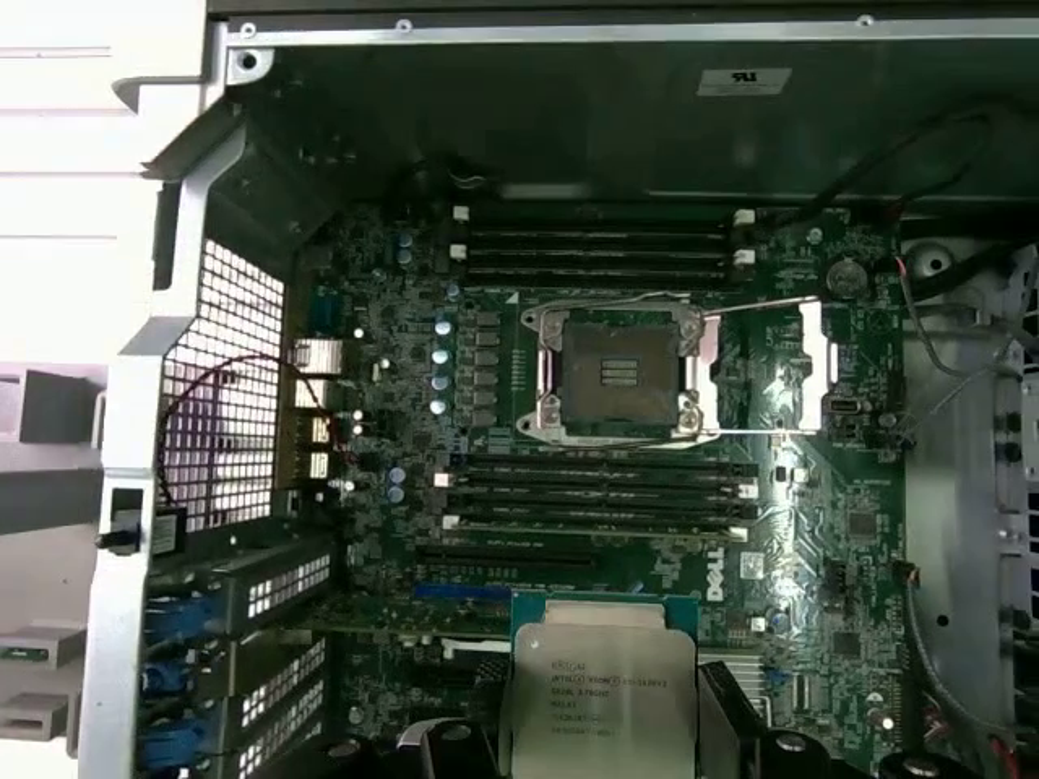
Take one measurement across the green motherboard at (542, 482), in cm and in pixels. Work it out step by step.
Physical span ≈ 29.8 cm
Endpoints: (303, 476), (901, 491)
Span in pixels = √((901 − 303)² + (491 − 476)²) = 598 px
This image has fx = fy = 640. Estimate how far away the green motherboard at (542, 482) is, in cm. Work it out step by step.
Distance = focal length × physical span / span in pixels = 640 × 29.8 / 598 = 31.9 cm
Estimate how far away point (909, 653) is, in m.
0.31
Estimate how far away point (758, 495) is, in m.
0.32
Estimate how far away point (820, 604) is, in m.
0.31
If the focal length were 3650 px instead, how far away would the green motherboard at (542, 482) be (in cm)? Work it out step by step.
Distance = focal length × physical span / span in pixels = 3650 × 29.8 / 598 = 181.9 cm
